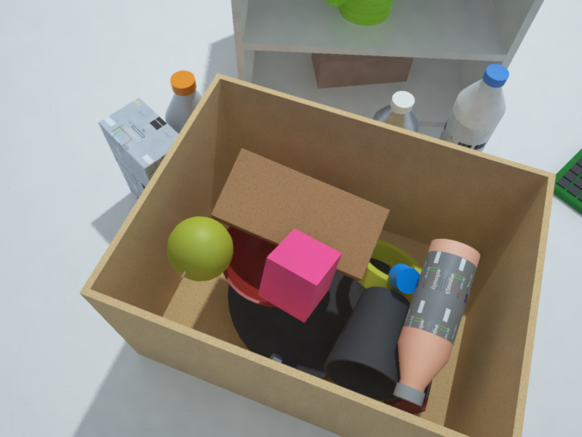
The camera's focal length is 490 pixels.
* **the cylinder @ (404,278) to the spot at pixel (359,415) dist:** 17.3 cm.
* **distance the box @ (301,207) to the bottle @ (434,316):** 17.9 cm.
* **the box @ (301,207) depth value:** 53.4 cm.
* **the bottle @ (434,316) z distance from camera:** 50.7 cm.
